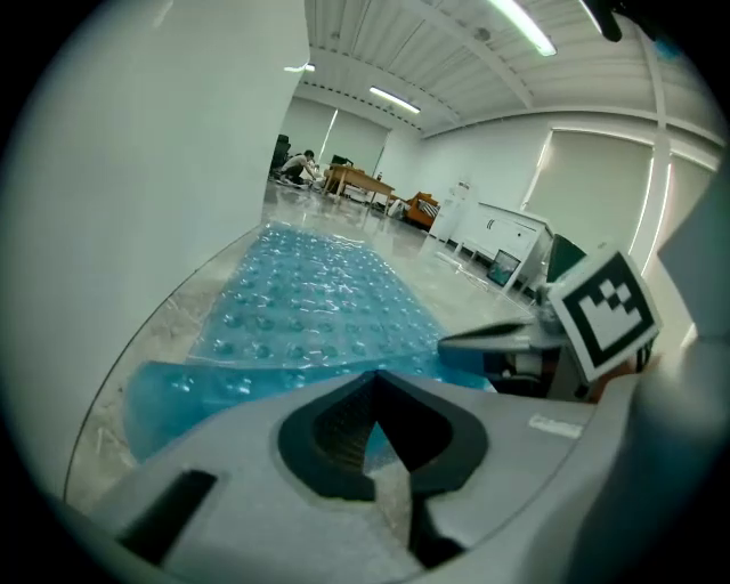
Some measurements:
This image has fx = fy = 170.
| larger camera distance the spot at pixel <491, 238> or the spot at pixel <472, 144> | The spot at pixel <472, 144> |
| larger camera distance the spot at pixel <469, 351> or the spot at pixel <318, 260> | The spot at pixel <318, 260> |
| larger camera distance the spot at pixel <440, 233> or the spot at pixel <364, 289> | The spot at pixel <440, 233> |
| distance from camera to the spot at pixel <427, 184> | 3.80 metres |
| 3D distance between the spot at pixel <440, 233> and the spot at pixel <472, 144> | 2.15 metres |
